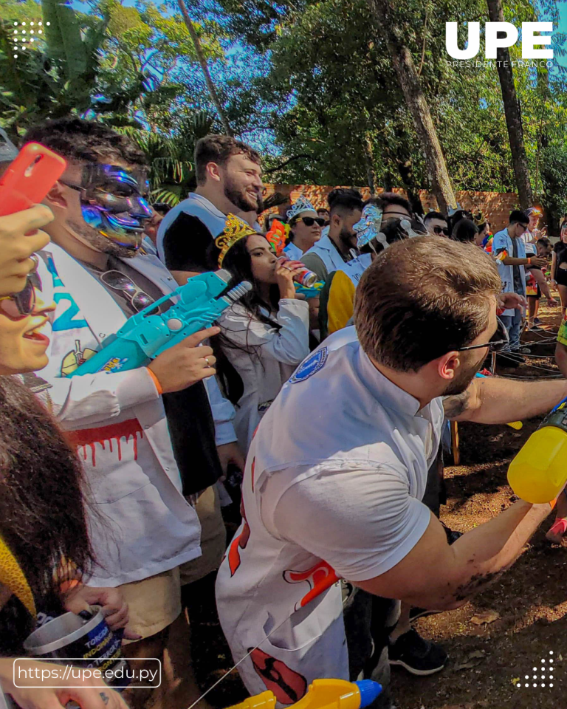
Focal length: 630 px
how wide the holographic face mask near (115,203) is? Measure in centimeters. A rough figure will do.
17 centimetres

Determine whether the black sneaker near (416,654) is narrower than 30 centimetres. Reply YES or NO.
YES

